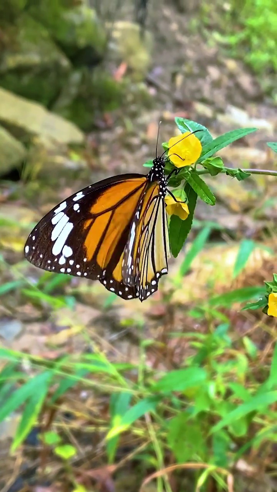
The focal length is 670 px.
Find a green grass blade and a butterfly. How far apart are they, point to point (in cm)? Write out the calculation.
Green grass blade: pixel (32, 408), depth ≈ 26.1 cm
Butterfly: pixel (110, 233), depth ≈ 24.0 cm
Gap in the image plane ≈ 7.5 cm
Depth gap = 26.1 − 24.0 = 2.1 cm
Total distance = √(gap in the image plane² + depth gap²) = √(7.5² + 2.1²) = 7.8 cm
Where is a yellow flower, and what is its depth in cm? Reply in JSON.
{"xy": [184, 149], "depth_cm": 17.7}
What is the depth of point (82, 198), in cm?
22.2
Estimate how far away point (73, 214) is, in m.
0.226
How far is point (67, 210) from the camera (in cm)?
22.3
